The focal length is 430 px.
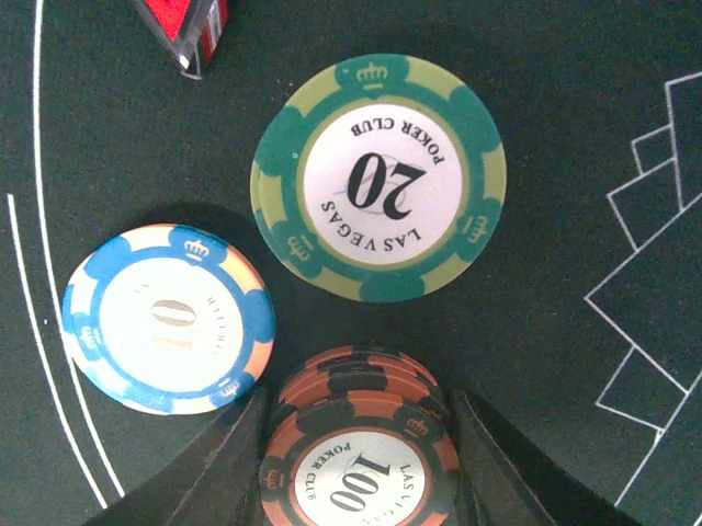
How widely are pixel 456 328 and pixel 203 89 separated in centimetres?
6.8

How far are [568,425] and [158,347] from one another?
9.1cm

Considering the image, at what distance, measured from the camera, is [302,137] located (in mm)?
67

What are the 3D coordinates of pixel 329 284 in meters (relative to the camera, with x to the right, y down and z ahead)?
(-0.003, 0.003, 0.073)

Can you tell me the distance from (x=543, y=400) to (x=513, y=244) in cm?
3.7

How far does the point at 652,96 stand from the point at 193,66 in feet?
0.269

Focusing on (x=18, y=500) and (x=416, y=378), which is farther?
(x=18, y=500)

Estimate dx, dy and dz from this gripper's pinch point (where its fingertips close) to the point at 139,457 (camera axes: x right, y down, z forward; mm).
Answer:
(-51, 12, 4)

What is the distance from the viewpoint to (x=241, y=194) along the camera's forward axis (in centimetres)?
8.3

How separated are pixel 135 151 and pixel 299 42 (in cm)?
3.7

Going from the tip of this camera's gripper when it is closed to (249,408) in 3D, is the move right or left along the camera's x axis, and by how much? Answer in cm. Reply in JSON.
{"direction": "left", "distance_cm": 2.1}

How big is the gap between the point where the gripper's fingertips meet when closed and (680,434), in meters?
0.073

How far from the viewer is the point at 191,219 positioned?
8.4 centimetres

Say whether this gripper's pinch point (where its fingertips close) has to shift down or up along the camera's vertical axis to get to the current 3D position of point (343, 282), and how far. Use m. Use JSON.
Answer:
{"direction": "up", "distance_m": 0.030}

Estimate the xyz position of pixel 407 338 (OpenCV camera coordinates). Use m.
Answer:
(0.013, 0.016, 0.091)

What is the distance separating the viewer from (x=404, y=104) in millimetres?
65

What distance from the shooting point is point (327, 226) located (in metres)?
0.070

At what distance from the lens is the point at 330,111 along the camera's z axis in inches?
2.58

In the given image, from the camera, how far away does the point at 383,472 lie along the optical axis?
0.258 ft

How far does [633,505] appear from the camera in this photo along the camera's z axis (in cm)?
10.2

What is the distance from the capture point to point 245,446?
67mm

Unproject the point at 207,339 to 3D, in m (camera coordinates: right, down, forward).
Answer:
(-0.027, 0.015, 0.084)

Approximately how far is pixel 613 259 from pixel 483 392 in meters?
0.039

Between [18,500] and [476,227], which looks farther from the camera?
[18,500]
